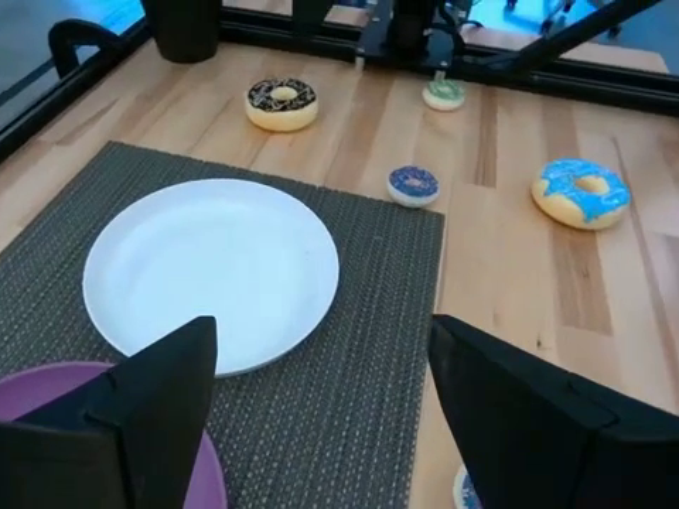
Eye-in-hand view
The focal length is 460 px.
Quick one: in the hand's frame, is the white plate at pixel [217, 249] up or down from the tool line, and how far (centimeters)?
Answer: Down 7.0 centimeters
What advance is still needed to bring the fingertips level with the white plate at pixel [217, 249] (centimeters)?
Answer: Approx. 27.3 centimeters
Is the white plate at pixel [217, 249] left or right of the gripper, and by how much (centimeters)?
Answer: Left 6.8 centimeters
